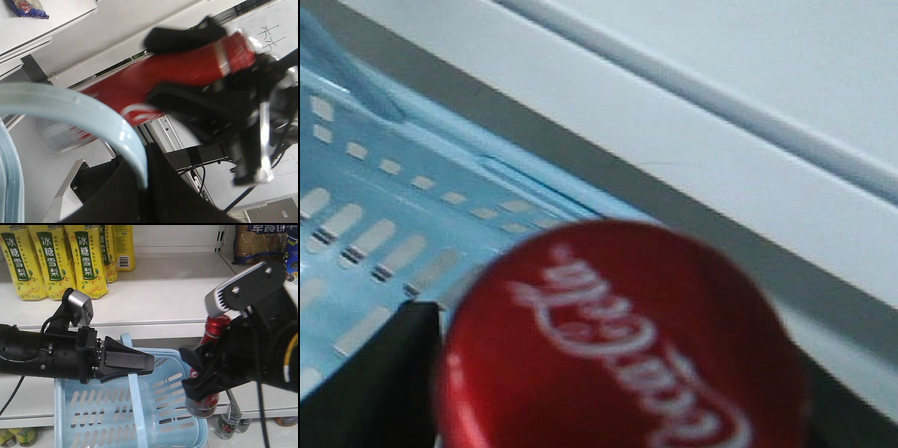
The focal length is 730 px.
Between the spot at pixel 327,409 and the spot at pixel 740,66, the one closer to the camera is the spot at pixel 327,409.
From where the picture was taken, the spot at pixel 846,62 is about 0.226 m away.
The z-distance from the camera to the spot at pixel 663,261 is 0.084 m.
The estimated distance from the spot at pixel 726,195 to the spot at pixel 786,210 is 0.018 m.
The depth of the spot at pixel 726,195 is 0.225 m.
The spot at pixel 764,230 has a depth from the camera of 0.225 m.
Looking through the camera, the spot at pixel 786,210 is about 0.217 m away.
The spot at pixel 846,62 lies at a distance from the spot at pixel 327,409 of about 0.192 m.
